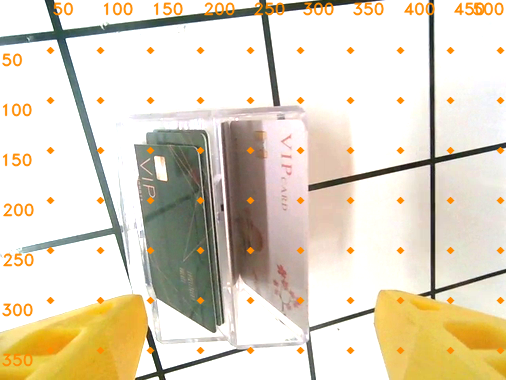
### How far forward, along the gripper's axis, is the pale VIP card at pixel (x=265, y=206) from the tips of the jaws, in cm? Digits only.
5.5

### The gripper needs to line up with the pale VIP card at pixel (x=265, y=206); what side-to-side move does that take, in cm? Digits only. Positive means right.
0.3

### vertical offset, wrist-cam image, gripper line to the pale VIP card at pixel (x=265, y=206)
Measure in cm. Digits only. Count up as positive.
0.4

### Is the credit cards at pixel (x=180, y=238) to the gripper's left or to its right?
left

